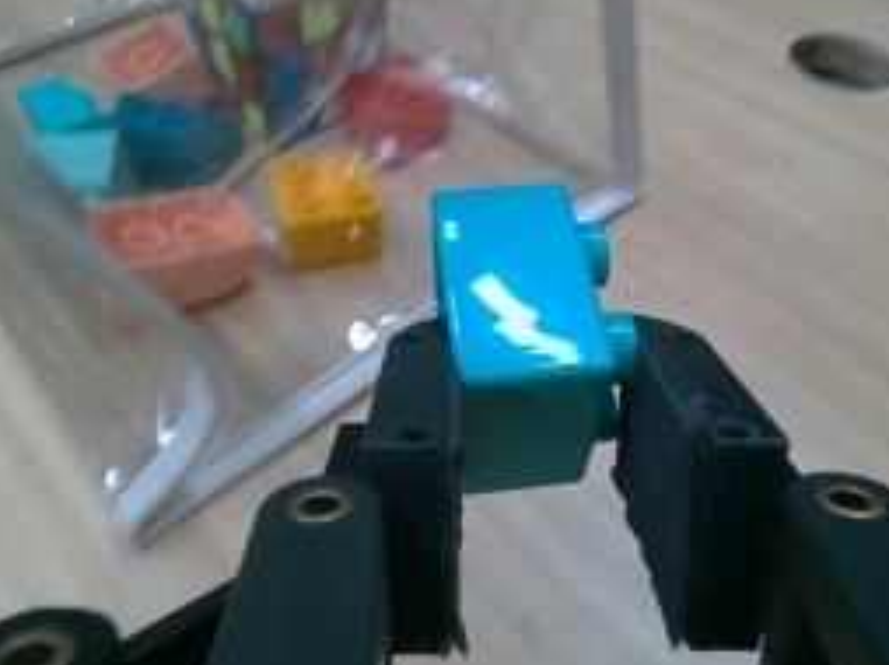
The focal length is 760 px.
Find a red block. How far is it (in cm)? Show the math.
Location: (393, 103)
Endpoints: (353, 135), (441, 84)
Span in the image = sqrt((441 - 353)**2 + (135 - 84)**2) = 102 px
Actual span ~ 3.9 cm
Distance from the camera = focal length * actual span / span in the image = 760 * 3.9 / 102 = 29.1 cm
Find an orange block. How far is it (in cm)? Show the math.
Location: (327, 208)
Endpoints: (282, 216), (378, 199)
Span in the image = sqrt((378 - 282)**2 + (216 - 199)**2) = 97 px
Actual span ~ 3.1 cm
Distance from the camera = focal length * actual span / span in the image = 760 * 3.1 / 97 = 24.3 cm
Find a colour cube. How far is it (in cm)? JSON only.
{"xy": [264, 40], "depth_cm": 26.0}
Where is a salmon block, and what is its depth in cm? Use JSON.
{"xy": [183, 239], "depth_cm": 23.1}
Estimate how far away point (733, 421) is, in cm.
7.4
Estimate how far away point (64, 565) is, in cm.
18.6
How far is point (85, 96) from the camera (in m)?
0.27
